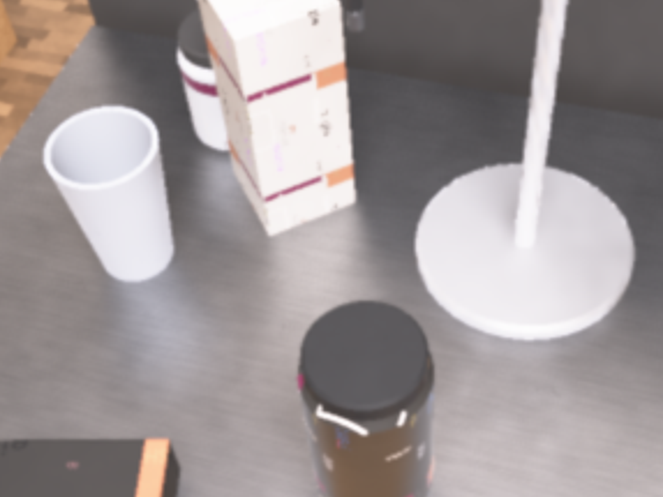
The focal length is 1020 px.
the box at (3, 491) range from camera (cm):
59.7
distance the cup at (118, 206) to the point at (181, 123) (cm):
18.8
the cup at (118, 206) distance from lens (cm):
66.5
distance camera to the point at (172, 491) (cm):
61.8
